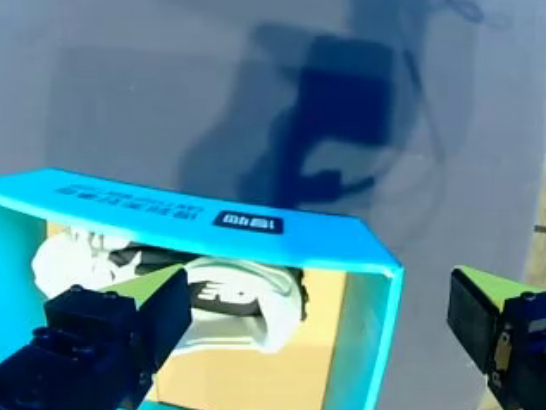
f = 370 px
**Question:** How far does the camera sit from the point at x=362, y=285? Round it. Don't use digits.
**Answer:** thirty-two centimetres

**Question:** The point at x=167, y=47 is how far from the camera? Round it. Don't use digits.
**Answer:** thirty-five centimetres

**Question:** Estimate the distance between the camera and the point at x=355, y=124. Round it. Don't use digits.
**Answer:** thirty-six centimetres

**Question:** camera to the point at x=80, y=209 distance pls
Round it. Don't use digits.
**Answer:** twenty-six centimetres

